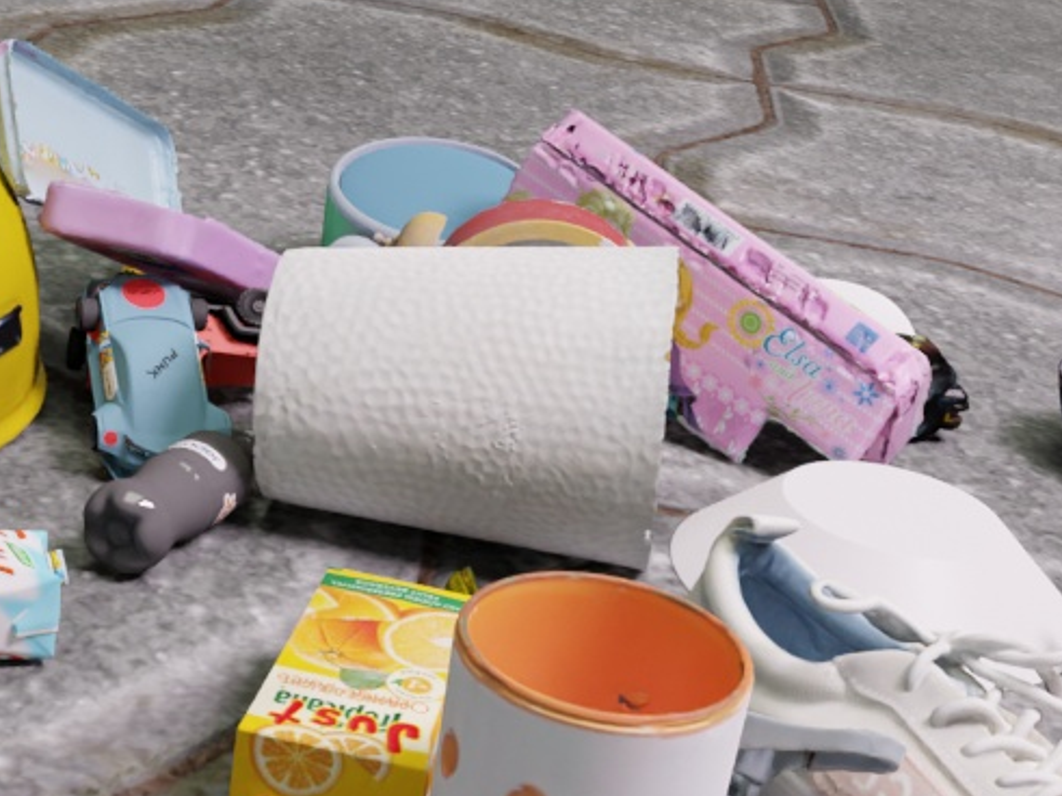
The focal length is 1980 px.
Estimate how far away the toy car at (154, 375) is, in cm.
84.7
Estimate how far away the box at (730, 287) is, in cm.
96.8
